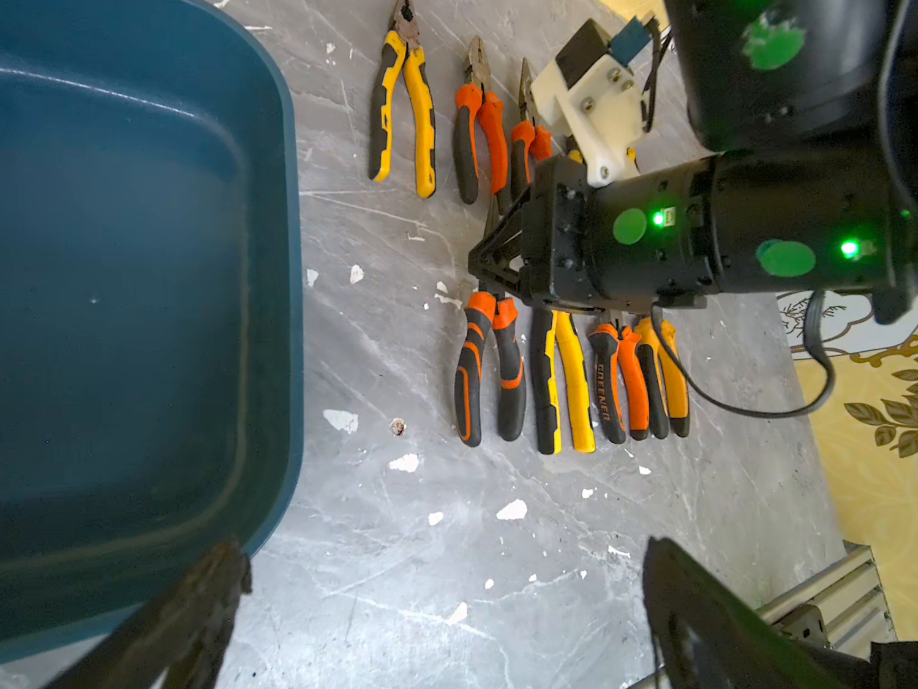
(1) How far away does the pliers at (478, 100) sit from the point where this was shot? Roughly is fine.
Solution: 14 inches
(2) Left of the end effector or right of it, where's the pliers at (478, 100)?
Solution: right
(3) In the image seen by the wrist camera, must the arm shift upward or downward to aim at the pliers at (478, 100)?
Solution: up
